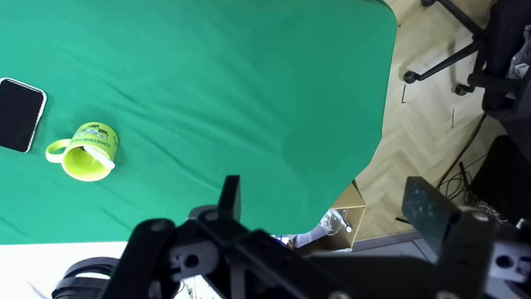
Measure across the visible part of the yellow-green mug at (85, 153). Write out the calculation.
Physical size ≈ 10.1 cm
Opposite edges: (74, 134), (101, 179)
Size in the image = sqrt((101 - 74)^2 + (179 - 134)^2) = 52 px
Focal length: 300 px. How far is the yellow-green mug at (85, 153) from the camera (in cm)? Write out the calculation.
Depth = focal length * physical size / size in the image = 300 * 10.1 / 52 = 58.3 cm
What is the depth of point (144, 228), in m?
0.106
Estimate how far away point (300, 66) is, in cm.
68.9
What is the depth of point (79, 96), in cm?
60.8
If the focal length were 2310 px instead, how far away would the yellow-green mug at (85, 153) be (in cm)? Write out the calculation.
Depth = focal length * physical size / size in the image = 2310 * 10.1 / 52 = 448.7 cm
